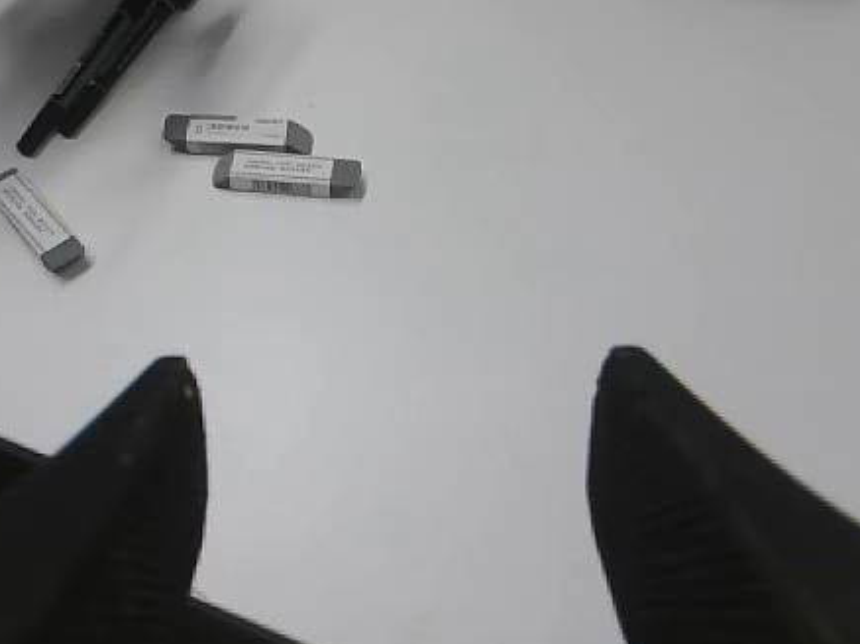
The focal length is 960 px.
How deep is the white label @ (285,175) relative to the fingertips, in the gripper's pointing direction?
That'd be 27.8 cm.
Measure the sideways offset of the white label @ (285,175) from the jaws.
From here, 4.5 cm left.
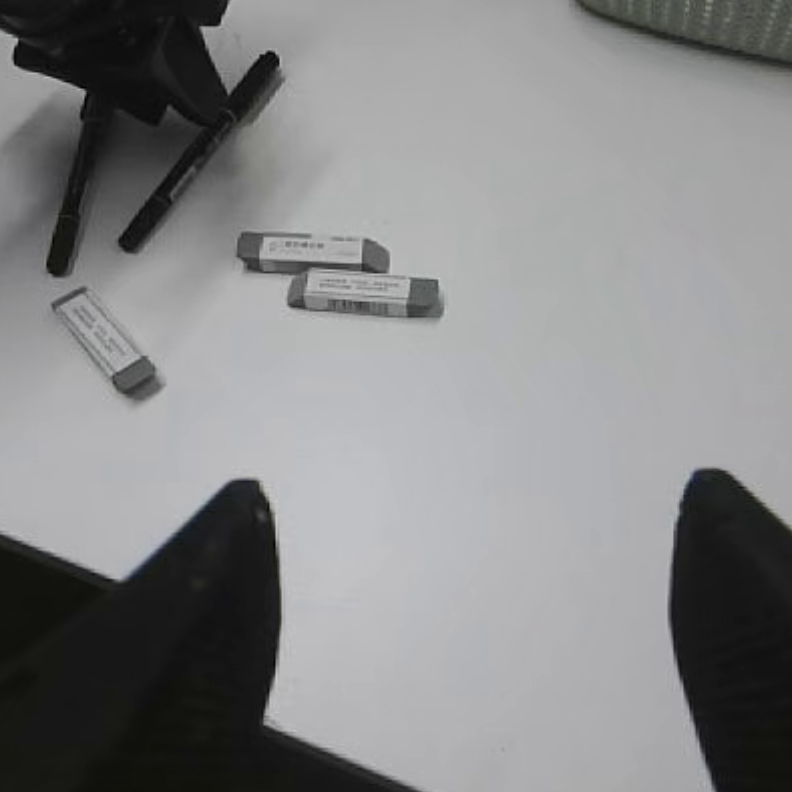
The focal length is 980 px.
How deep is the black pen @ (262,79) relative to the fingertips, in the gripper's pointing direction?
That'd be 39.6 cm.
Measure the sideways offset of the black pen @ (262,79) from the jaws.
From here, 10.0 cm left.
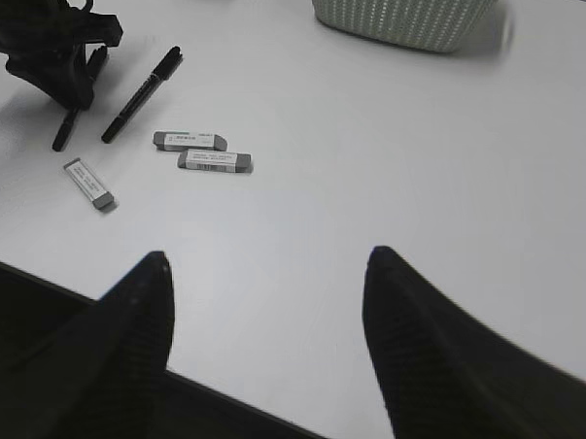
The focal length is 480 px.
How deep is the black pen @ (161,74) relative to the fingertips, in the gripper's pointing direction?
That'd be 37.8 cm.
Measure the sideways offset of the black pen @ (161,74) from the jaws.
From here, 10.2 cm left.
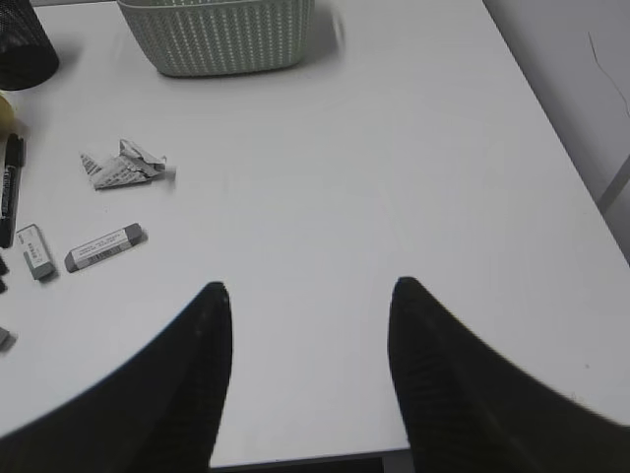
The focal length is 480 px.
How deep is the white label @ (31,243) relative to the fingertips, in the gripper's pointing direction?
That'd be 25.5 cm.
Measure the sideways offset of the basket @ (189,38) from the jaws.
From here, 11.6 cm left.
